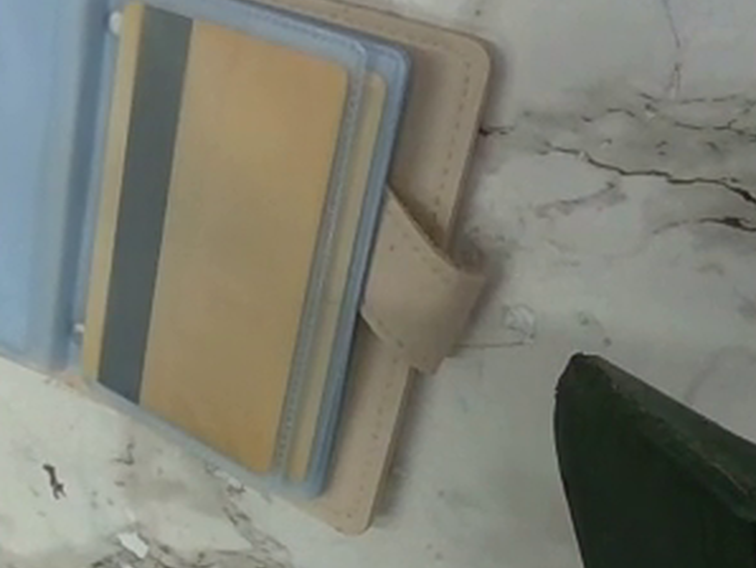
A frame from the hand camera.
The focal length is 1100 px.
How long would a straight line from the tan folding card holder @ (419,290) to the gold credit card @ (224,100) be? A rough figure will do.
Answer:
approximately 0.05 metres
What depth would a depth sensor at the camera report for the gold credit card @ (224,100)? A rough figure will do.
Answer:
approximately 0.21 metres
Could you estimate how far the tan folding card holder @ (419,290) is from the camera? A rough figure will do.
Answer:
approximately 0.20 metres
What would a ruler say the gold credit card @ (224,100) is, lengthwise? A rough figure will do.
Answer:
approximately 0.08 metres
